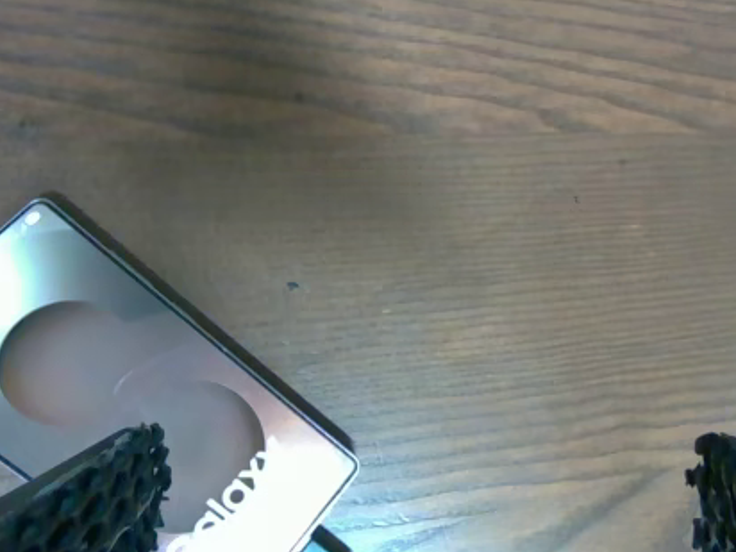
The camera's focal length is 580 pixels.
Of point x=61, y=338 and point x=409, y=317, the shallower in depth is point x=61, y=338.
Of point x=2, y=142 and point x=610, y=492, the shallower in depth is point x=2, y=142.
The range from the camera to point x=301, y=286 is 0.259 m.
